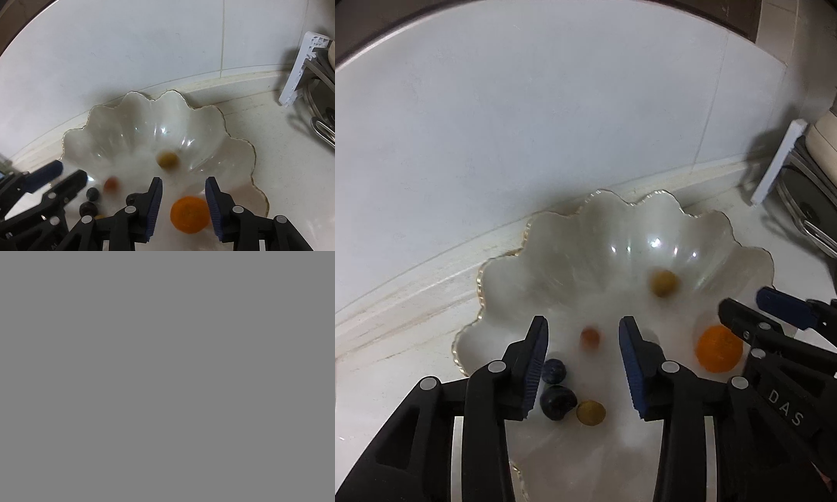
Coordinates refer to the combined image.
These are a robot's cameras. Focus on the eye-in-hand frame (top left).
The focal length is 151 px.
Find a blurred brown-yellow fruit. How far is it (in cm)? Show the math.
Location: (167, 159)
Endpoints: (156, 161), (179, 161)
Apparent size = 179 - 156 = 23 px
True size ≈ 3.4 cm
Distance from the camera = focal length · true size / apparent size = 151 · 3.4 / 23 = 22.3 cm
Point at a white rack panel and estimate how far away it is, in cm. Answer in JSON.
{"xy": [301, 66], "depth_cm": 15.5}
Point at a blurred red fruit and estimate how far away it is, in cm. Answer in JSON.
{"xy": [111, 184], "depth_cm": 20.3}
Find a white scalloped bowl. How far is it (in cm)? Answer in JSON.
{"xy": [89, 131], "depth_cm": 20.1}
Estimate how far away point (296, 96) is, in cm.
23.5
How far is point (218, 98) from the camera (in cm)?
26.2
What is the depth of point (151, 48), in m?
0.167
